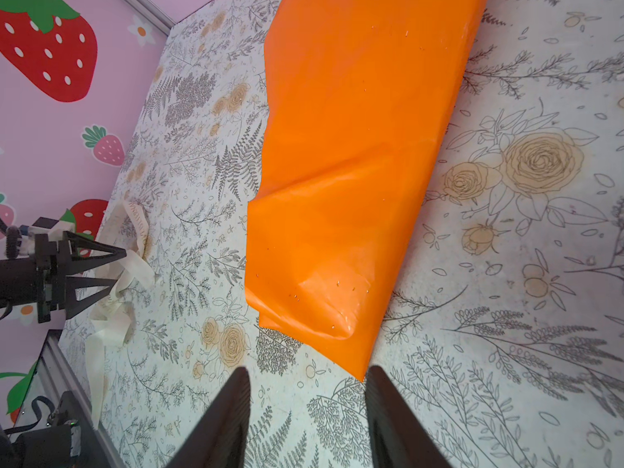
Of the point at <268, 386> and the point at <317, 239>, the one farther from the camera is the point at <268, 386>.
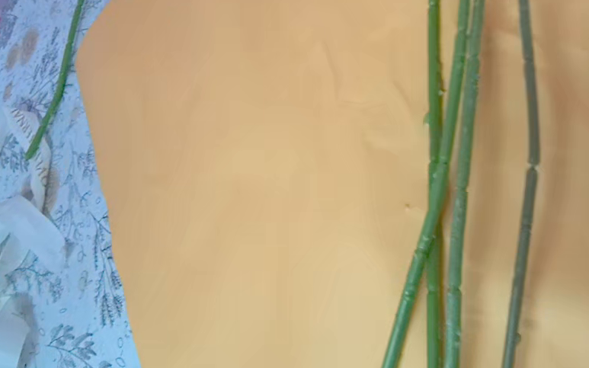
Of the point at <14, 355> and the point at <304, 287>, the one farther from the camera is the point at <14, 355>.
